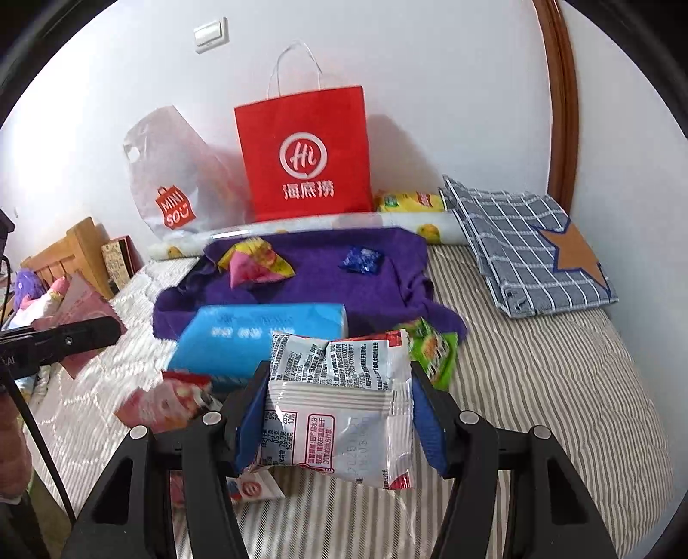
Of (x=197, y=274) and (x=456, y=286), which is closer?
(x=456, y=286)

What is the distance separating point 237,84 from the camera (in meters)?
0.413

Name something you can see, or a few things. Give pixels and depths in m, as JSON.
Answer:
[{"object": "blue tissue pack", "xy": [258, 331], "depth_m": 0.214}, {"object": "white Miniso bag", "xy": [172, 189], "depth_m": 0.412}, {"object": "green packet", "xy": [432, 355], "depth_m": 0.213}, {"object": "yellow packet", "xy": [409, 202], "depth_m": 0.477}, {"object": "folded checked cloth", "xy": [529, 250], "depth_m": 0.335}, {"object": "red paper bag", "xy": [305, 159], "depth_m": 0.412}]

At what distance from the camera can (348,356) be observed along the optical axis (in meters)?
0.107

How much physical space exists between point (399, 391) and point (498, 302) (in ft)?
0.876

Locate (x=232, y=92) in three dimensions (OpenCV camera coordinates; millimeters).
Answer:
(-240, -466, 425)

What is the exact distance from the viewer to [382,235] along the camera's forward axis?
41.0cm

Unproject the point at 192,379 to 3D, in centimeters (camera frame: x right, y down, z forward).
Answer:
(-12.2, 6.7, 18.9)

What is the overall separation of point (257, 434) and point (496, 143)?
2.151 ft

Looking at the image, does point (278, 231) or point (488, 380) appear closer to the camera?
point (488, 380)

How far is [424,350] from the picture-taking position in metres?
0.212

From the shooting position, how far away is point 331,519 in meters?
0.139

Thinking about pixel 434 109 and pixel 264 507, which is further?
pixel 434 109

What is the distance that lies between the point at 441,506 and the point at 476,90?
2.218 feet

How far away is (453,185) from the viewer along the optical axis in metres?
0.397

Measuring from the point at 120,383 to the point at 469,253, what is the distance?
56.2 cm

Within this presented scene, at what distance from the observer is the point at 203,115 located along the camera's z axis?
17.97 inches

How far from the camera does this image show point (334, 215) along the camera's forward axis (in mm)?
437
